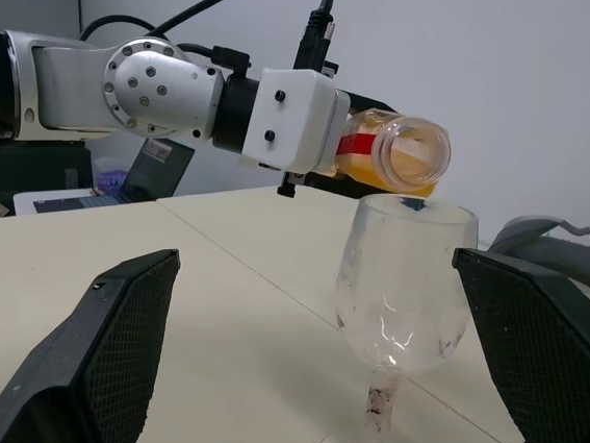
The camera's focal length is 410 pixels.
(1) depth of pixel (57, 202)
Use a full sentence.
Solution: The z-distance from the camera to pixel (57, 202) is 90.4 centimetres.
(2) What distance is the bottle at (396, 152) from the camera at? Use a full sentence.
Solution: The camera is separated from the bottle at (396, 152) by 20.6 centimetres.
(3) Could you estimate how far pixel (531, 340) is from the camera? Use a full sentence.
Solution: The distance from the camera to pixel (531, 340) comes out to 7.5 centimetres.
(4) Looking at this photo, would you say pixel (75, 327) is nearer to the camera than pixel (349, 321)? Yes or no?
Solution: yes
